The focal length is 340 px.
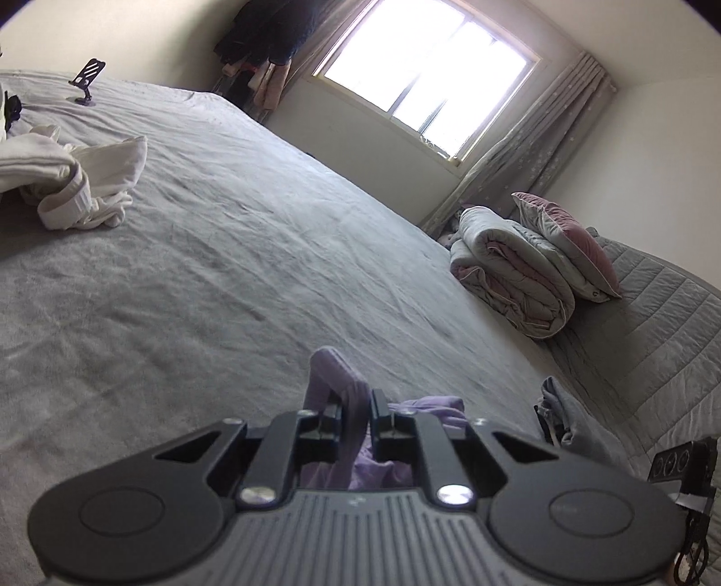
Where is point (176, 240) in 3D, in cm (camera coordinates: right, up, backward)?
(-19.0, 8.1, -31.6)

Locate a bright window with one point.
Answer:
(428,77)

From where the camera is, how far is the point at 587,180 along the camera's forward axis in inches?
71.17

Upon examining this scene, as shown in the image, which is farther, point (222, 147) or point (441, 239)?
point (441, 239)

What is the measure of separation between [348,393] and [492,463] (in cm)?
6.5

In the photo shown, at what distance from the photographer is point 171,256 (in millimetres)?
290

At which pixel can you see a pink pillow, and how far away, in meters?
(568, 244), 1.024 meters

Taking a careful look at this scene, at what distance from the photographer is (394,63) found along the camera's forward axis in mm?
2156

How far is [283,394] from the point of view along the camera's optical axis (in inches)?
9.91

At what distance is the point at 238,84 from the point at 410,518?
280.1 cm

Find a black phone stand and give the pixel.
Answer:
[88,81]

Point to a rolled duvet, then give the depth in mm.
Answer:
[509,271], 1101 mm

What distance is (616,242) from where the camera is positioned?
1.253 meters

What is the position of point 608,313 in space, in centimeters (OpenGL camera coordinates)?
(99.4, 1.6, -105.5)

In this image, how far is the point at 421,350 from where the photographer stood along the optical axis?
0.480 meters

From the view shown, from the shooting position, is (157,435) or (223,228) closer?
(157,435)

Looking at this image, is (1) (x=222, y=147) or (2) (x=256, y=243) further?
(1) (x=222, y=147)

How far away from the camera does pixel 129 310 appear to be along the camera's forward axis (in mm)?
209

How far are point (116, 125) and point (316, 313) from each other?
55.8cm

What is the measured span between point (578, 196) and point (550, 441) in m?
2.089

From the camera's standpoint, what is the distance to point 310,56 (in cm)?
201.6
